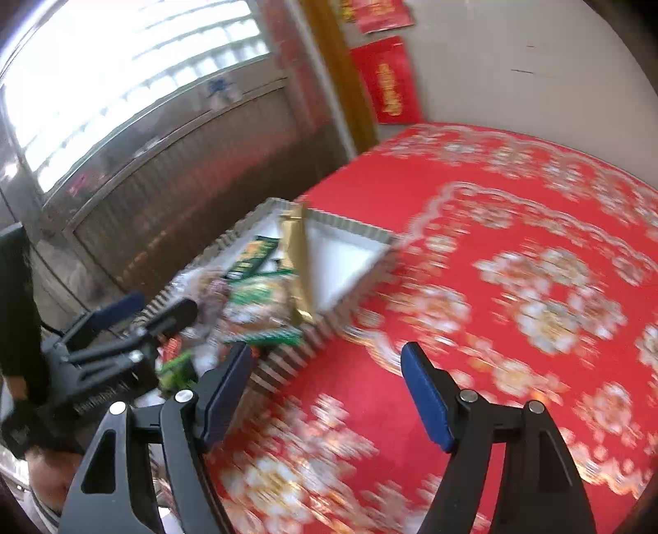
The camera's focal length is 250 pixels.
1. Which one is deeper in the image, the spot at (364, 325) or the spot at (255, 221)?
the spot at (255, 221)
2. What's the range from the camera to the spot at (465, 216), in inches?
approximately 10.3 inches
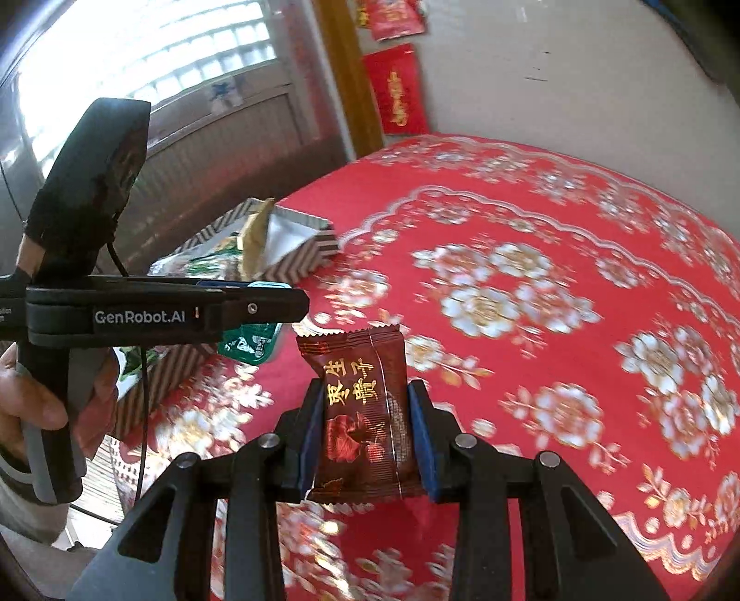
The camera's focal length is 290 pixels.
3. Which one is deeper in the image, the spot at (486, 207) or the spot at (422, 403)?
the spot at (486, 207)
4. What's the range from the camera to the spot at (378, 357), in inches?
approximately 4.7 inches
